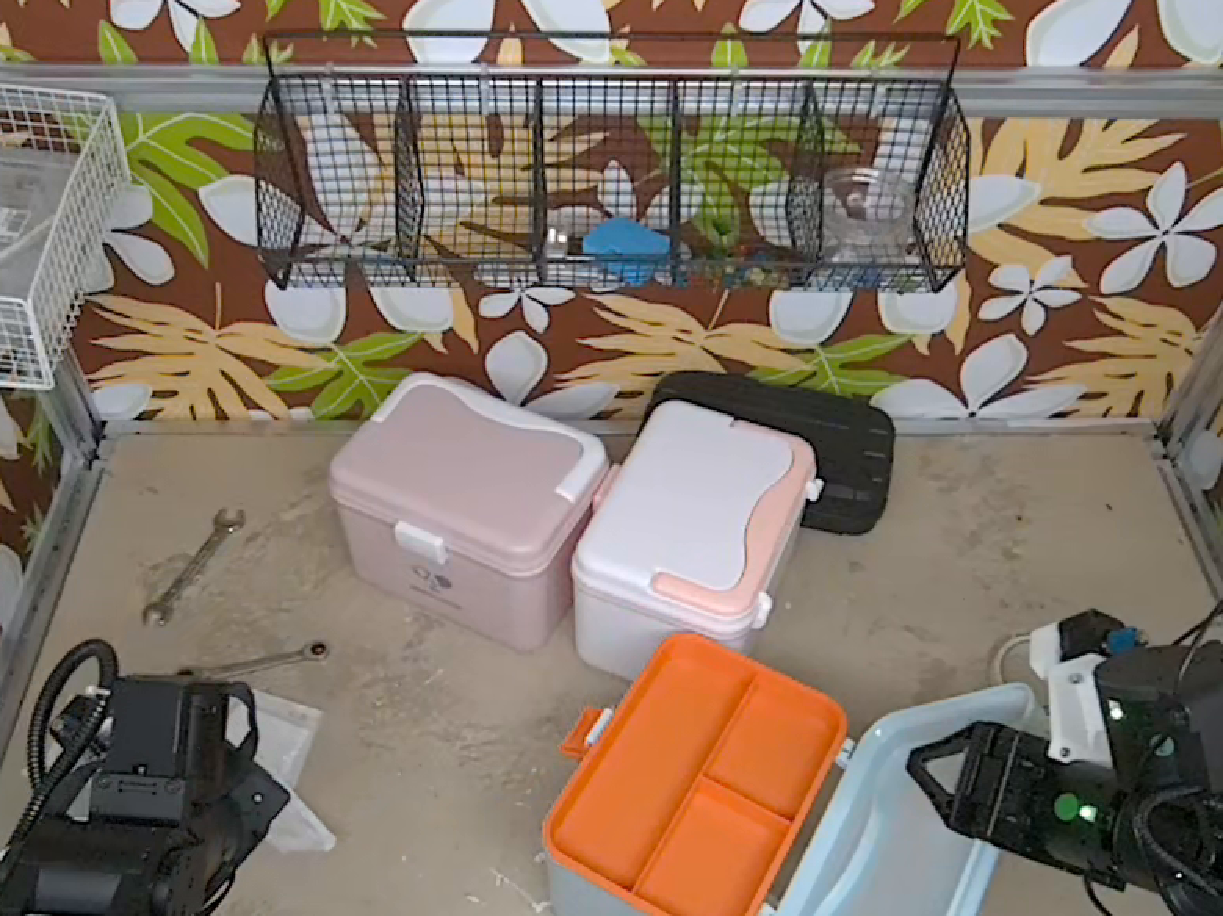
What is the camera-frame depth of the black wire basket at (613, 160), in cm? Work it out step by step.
Edge pixels: (613, 33), (613, 287)
True span: about 21.1 cm
Apparent span = 287 - 33 = 254 px
Focal length: about 1150 px
Distance from the camera = focal length * true span / apparent span = 1150 * 21.1 / 254 = 95.5 cm
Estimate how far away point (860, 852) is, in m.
0.781
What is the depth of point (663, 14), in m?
0.917
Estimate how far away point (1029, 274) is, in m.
1.126
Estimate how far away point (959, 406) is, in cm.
125.7
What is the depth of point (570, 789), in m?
0.834
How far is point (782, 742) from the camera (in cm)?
86.8
